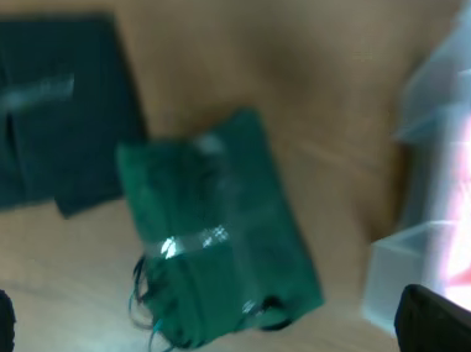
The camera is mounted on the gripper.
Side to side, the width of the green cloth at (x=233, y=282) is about 4.8in.
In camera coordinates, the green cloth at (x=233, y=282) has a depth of 11.9in.
